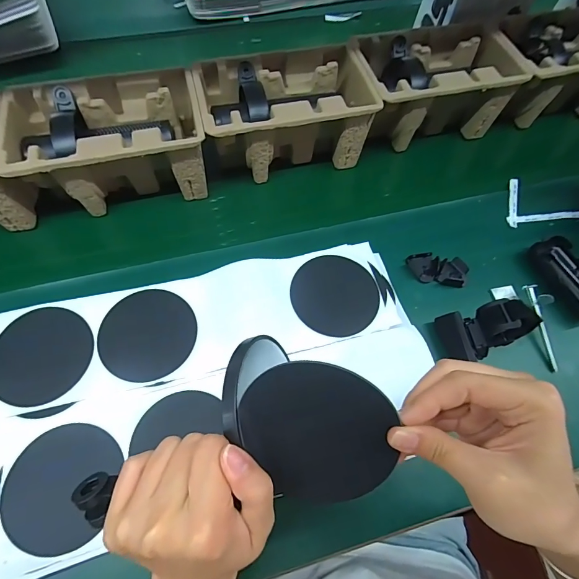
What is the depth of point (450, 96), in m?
0.496
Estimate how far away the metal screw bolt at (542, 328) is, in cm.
41.2
